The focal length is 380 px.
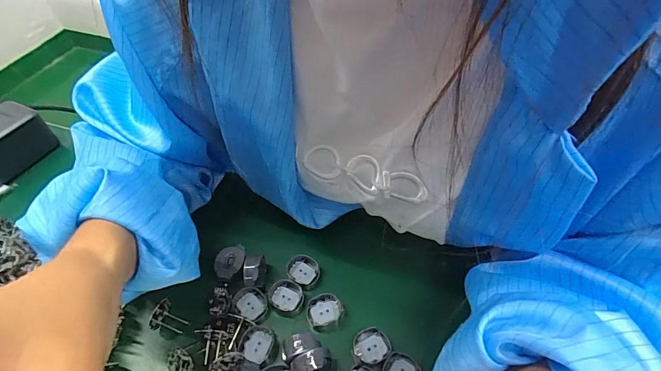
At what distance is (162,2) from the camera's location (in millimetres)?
230

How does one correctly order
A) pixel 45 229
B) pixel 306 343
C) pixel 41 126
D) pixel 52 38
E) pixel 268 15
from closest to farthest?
pixel 268 15 → pixel 45 229 → pixel 306 343 → pixel 41 126 → pixel 52 38

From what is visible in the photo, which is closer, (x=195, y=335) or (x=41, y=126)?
(x=195, y=335)

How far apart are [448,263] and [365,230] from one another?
0.261 ft

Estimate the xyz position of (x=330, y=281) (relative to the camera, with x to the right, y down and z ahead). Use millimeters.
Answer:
(0, 83, 331)

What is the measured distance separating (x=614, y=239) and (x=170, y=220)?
241mm

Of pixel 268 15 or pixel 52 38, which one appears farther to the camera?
pixel 52 38

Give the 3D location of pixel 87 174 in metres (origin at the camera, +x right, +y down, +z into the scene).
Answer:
(-0.134, -0.006, 0.211)

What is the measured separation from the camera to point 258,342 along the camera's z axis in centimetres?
29.0

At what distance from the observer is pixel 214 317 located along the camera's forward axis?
1.010ft

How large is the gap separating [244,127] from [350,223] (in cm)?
15.5

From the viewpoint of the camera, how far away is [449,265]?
0.338m

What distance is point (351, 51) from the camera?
0.629ft

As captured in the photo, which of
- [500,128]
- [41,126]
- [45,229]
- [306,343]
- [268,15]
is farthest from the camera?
[41,126]

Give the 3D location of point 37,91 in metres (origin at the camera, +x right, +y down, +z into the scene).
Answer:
(-1.453, -0.466, 1.897)

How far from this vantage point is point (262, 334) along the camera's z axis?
292 millimetres

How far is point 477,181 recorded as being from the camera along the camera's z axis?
20.0cm

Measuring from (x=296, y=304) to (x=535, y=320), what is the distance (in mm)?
196

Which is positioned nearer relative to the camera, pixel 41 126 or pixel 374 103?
pixel 374 103

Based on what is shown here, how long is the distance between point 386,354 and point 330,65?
8.09 inches

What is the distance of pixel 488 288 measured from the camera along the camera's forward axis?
214 mm

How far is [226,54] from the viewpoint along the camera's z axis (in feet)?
0.720

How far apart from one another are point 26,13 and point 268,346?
231.1 centimetres
